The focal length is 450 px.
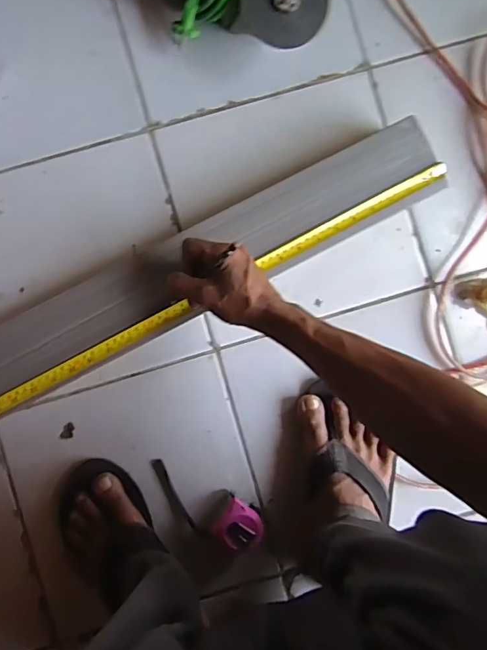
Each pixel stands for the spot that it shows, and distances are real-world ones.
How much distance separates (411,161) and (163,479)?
497mm

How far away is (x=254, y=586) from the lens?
0.616 meters

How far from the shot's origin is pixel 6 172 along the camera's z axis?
0.518 m

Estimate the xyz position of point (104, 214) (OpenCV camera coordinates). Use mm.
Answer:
(-188, -146, 555)

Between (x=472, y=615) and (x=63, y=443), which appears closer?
(x=472, y=615)

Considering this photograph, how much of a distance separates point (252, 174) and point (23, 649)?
2.330 ft

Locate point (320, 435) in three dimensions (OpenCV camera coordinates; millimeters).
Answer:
(82, 132, 588)

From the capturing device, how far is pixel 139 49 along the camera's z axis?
0.551m

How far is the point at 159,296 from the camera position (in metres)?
0.509

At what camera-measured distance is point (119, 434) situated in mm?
572

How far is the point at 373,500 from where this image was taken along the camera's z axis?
0.583 meters

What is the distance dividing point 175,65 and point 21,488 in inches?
23.05

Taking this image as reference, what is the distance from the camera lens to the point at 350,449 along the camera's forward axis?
59.1 centimetres

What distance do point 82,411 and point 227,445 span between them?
19.3 cm

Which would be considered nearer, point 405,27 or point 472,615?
point 472,615

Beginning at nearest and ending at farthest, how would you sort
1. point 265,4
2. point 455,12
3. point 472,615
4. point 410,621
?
point 472,615 → point 410,621 → point 265,4 → point 455,12

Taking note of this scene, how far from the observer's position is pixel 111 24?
53.7cm

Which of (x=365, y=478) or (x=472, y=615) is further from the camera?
(x=365, y=478)

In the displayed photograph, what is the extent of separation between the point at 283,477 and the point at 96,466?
240 mm

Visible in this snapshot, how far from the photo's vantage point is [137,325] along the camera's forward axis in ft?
1.689

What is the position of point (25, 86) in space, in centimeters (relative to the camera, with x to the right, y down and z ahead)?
(-28.5, -30.9, 51.8)

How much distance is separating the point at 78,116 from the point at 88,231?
6.67 inches

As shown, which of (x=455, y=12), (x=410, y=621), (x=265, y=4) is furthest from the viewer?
(x=455, y=12)
